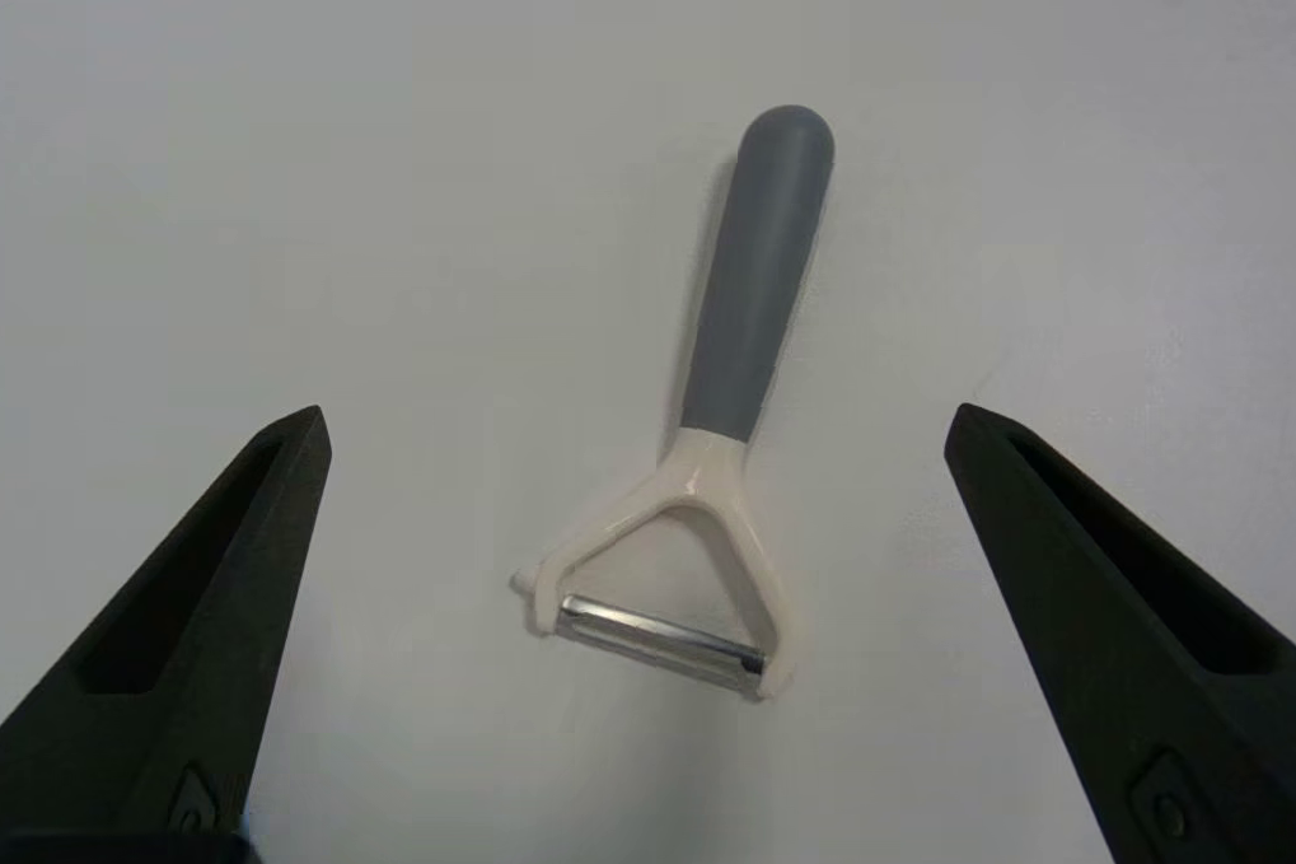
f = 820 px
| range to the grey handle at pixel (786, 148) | 20 cm |
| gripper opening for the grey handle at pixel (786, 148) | 2 cm |
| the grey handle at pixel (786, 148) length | 8 cm |
